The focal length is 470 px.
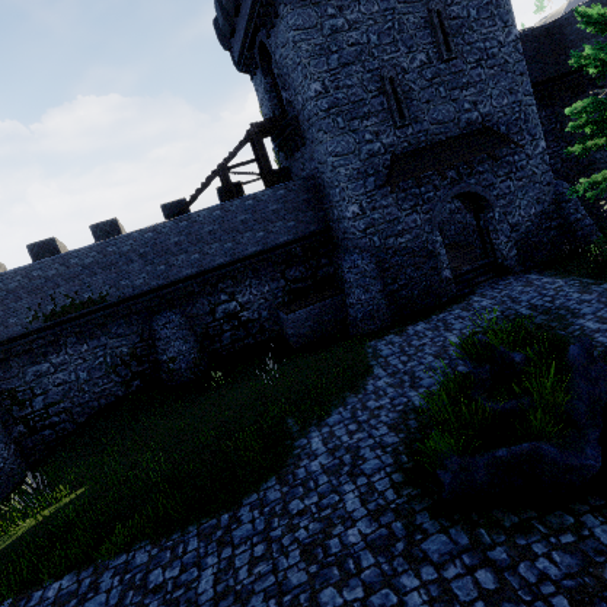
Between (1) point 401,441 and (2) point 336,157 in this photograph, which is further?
(2) point 336,157

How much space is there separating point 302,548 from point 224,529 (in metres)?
2.20

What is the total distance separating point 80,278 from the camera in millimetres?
19517

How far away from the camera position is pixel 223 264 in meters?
20.7

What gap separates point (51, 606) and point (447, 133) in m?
19.3

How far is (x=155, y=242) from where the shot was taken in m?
19.9

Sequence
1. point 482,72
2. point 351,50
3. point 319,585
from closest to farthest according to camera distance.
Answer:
point 319,585
point 351,50
point 482,72

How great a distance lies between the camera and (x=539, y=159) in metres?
20.1

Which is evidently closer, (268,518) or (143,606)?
(143,606)

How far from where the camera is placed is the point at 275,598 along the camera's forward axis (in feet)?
23.2

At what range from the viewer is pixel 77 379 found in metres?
20.6

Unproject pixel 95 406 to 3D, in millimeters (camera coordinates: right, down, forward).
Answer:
(-9024, 4355, 20939)

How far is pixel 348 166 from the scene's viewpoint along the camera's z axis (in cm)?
1818

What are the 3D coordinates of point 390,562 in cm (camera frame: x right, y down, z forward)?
(126, 367, 701)

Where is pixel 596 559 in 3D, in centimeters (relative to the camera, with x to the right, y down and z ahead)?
(376, 325, 620)

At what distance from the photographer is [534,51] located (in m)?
21.9

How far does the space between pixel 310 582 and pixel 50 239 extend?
2139cm

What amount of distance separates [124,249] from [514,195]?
17.1 m

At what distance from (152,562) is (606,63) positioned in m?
15.8

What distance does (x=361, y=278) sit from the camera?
18612mm

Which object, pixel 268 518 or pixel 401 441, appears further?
pixel 401 441

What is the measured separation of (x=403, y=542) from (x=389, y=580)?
0.72 meters

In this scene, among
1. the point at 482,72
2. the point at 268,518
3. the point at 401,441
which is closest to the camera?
the point at 268,518
